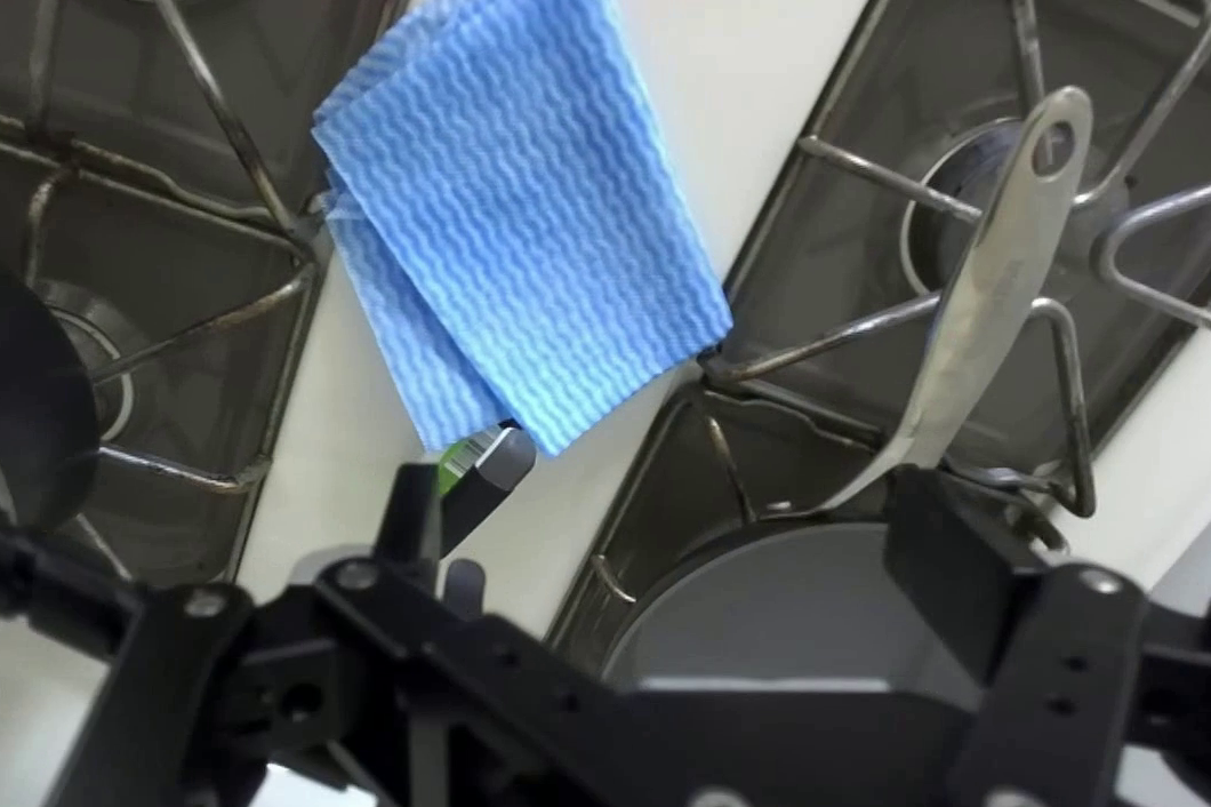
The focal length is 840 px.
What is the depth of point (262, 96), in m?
0.35
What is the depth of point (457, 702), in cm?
8.8
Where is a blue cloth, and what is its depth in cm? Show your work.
Pixel: (511, 224)
Edge pixels: (354, 281), (665, 161)
Span in the image = √((665 - 354)² + (281 - 161)²) = 333 px
Real span ≈ 13.9 cm
Depth = focal length × real span / span in the image = 840 × 13.9 / 333 = 35.1 cm
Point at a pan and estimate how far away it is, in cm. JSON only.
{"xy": [785, 615], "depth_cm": 37.7}
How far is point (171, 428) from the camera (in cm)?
40.9
